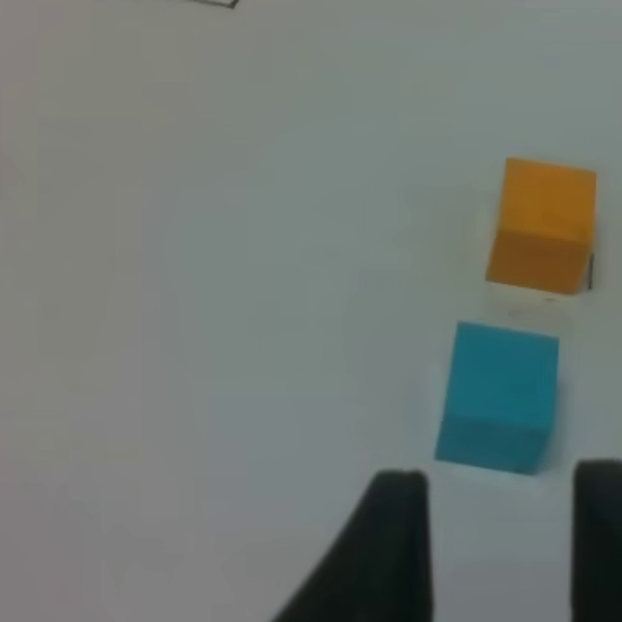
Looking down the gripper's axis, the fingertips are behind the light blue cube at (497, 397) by 21 centimeters.
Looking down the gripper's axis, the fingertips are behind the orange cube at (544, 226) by 28 centimeters.
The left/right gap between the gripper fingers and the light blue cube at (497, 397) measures 2 centimeters right.
